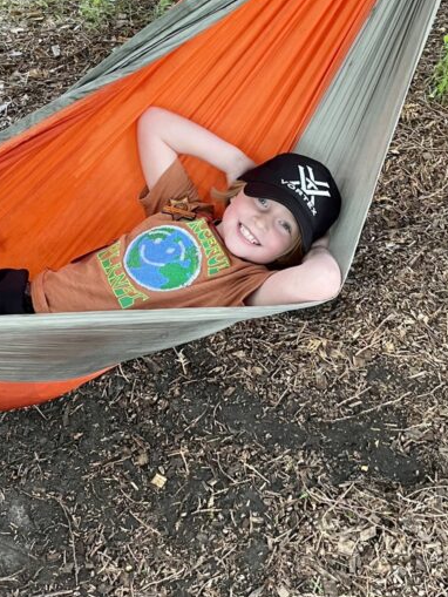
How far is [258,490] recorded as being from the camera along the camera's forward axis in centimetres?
161

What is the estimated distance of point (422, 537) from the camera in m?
1.53

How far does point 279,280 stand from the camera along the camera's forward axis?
169 cm

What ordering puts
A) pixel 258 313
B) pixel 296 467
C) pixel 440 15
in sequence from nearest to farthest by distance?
pixel 258 313
pixel 296 467
pixel 440 15

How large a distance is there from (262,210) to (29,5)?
5.57 ft

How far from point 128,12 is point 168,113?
1222 mm

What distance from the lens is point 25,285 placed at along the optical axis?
5.84ft

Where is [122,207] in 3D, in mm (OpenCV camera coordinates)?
(-217, -195, 1893)

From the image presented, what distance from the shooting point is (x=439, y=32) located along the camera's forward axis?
2.54 m

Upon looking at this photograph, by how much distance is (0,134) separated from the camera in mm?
1671

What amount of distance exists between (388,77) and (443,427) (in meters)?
0.69

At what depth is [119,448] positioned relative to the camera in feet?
5.54

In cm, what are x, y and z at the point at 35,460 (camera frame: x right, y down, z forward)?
(-35, 29, 167)

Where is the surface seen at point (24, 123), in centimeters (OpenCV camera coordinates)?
(-38, -33, 168)

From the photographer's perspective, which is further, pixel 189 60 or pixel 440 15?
pixel 440 15

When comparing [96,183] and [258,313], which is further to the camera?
[96,183]

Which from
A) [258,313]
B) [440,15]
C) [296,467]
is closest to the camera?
[258,313]

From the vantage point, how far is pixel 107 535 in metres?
1.57

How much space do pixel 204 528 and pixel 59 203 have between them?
71 cm

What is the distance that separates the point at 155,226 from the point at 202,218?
0.10m

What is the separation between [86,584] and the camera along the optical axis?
1.51m

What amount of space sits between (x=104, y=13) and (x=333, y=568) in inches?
81.7
